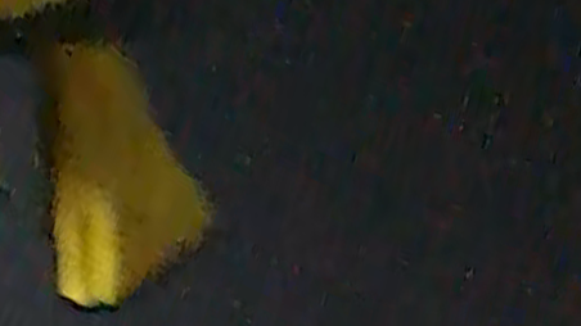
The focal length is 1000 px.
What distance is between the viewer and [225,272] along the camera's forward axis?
56.2 centimetres

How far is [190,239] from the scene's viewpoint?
0.560 metres

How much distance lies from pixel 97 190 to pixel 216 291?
94 mm

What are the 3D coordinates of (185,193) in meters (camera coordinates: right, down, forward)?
(-0.056, 0.016, 0.539)

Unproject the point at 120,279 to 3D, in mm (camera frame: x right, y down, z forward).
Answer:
(-105, 72, 619)

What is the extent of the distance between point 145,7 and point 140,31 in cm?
1.8

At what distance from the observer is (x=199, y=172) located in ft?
1.691

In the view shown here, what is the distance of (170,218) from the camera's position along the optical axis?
22.20 inches

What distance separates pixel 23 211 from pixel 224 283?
0.138 metres

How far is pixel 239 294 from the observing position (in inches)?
22.29

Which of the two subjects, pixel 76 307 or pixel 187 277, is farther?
pixel 76 307

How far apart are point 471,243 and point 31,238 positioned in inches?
14.41

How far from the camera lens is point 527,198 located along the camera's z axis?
25.7 centimetres

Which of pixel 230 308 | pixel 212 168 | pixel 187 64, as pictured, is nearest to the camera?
pixel 187 64

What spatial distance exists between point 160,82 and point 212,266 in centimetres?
12.8

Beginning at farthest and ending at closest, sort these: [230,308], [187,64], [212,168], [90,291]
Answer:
[90,291], [230,308], [212,168], [187,64]

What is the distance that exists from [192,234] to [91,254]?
0.096m

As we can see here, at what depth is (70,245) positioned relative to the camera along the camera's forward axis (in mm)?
632

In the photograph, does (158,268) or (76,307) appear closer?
(158,268)

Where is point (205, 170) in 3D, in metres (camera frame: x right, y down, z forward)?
(-0.044, 0.004, 0.512)

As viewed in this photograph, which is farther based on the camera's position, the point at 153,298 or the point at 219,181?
the point at 153,298

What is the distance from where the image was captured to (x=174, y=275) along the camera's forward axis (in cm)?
59.3

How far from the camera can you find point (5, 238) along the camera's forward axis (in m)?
0.627
